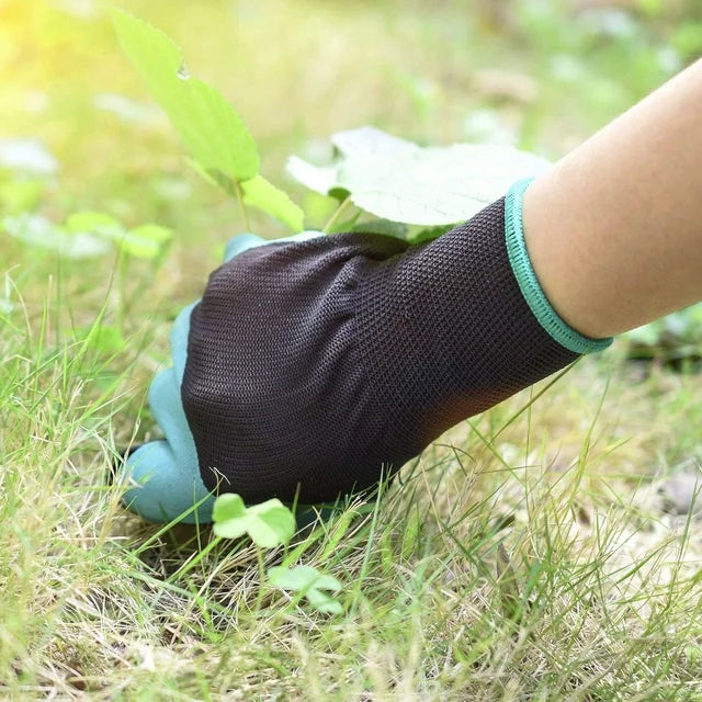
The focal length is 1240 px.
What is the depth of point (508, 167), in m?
0.583
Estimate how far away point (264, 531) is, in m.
0.478
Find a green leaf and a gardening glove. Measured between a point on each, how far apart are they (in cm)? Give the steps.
Green leaf: at (417, 176), depth ≈ 59.2 cm
Gardening glove: at (359, 355), depth ≈ 51.4 cm
Gap across the image ≈ 9.0 cm
Depth gap = 59.2 − 51.4 = 7.8 cm
Total distance = √(gap across the image² + depth gap²) = √(9.0² + 7.8²) = 11.9 cm
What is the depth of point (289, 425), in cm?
52.1
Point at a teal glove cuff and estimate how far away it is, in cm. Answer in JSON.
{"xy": [533, 284], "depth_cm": 48.1}
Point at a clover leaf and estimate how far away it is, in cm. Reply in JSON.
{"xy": [253, 520], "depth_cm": 47.8}
